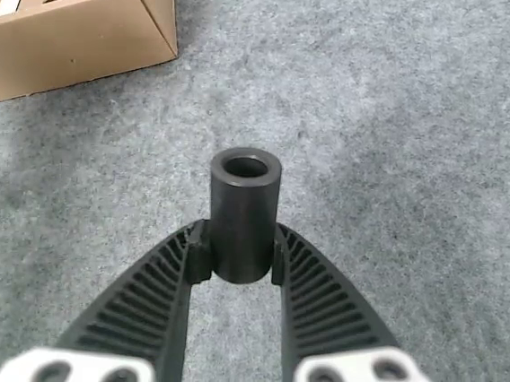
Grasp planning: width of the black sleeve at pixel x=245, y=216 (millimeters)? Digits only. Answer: 19
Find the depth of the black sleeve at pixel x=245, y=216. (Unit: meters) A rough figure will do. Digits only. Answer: 0.11
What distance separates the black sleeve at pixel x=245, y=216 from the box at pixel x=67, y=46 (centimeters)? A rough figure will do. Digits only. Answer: 21
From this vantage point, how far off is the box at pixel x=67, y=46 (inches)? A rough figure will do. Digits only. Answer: 10
